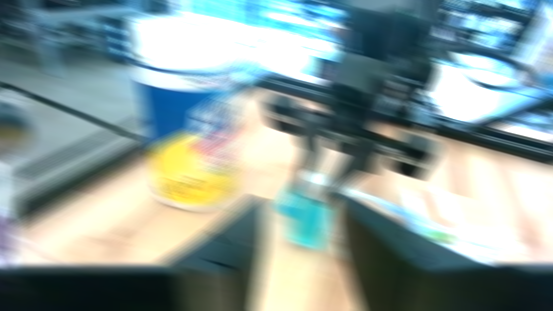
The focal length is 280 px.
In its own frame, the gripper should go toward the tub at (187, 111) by 10.1 cm left and 0.4 cm up.
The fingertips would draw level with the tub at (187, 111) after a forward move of 18.1 cm.
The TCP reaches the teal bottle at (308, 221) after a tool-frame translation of 2.2 cm right, 11.0 cm down and 16.1 cm forward.
